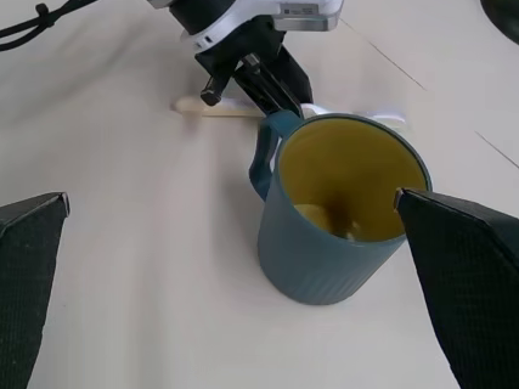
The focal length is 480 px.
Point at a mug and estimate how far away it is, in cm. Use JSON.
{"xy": [327, 242], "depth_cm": 22.8}
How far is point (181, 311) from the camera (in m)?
0.292
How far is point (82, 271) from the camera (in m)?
0.302
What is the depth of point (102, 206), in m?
0.331
